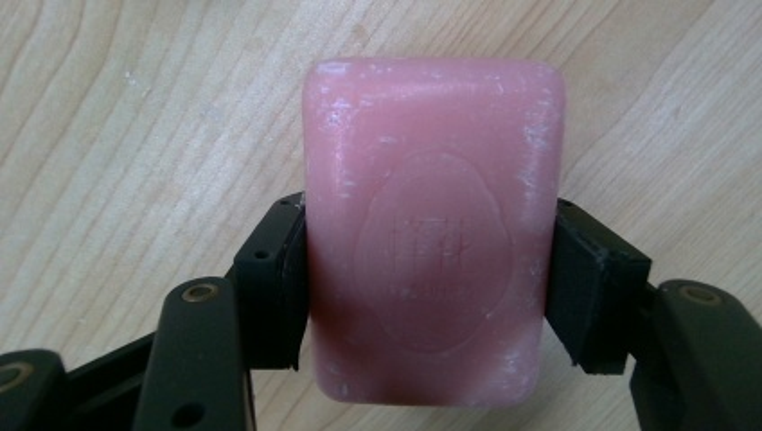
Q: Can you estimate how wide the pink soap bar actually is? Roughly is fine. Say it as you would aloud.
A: Five centimetres
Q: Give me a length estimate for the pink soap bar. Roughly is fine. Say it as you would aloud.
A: Seven centimetres
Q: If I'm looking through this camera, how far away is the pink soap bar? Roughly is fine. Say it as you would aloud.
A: Seven centimetres
